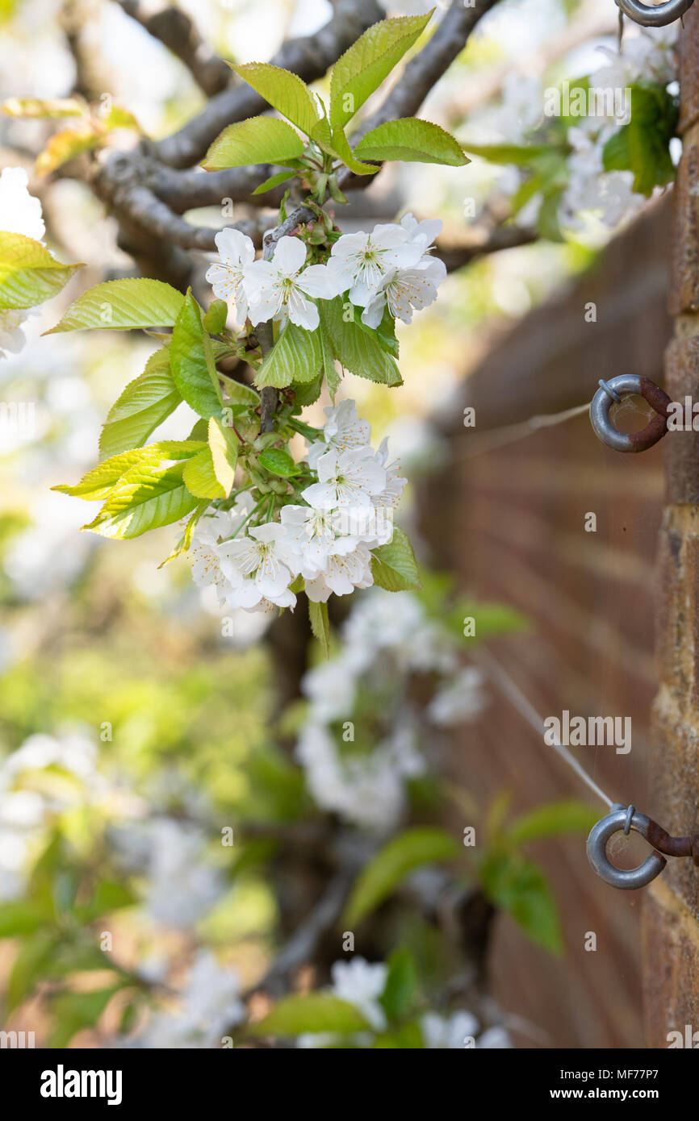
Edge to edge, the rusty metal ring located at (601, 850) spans 33 mm.
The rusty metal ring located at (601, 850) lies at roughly 518 mm from the camera.
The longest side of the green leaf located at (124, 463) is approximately 58 mm.
